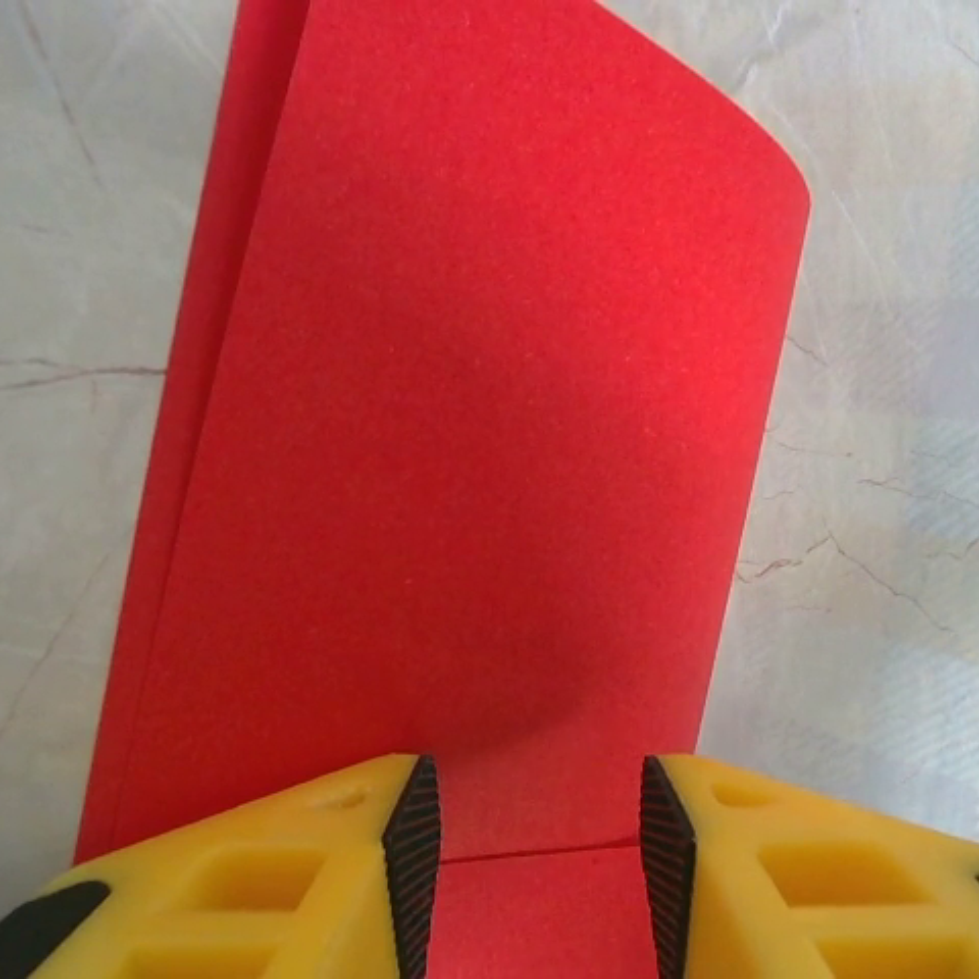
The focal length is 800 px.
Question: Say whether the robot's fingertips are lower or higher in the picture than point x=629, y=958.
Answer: Higher

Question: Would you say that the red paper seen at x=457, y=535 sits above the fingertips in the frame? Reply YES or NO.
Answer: YES

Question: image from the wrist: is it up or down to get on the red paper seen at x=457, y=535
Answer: Up

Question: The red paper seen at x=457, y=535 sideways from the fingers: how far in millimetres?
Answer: Left: 10 mm

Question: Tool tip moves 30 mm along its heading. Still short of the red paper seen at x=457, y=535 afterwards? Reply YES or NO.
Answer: NO

